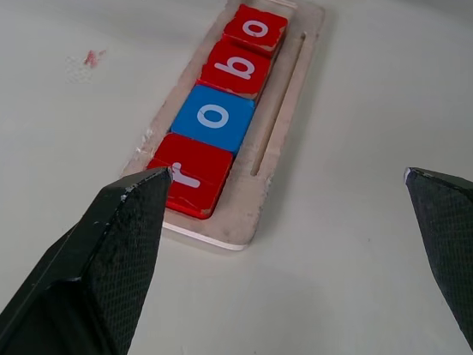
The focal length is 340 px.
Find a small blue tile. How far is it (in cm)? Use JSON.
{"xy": [214, 117], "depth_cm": 15.2}
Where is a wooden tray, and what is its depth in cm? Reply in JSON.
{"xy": [229, 229], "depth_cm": 13.1}
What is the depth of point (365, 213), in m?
0.15
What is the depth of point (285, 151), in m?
0.16
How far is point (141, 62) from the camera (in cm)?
17.3
